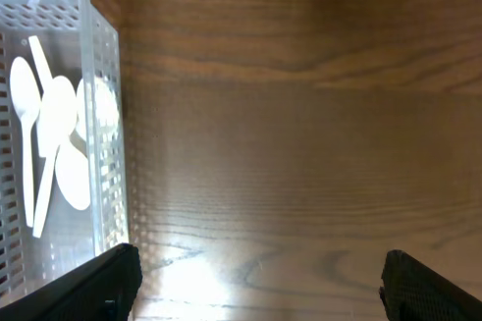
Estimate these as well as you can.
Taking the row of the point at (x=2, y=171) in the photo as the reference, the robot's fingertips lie below it.
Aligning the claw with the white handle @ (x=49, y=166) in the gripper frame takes 0.211 metres to the left and 0.070 metres down.
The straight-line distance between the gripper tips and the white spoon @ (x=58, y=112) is 0.297 metres.
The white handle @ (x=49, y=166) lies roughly 0.305 metres from the fingertips.
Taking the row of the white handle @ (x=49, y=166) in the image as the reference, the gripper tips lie below it.
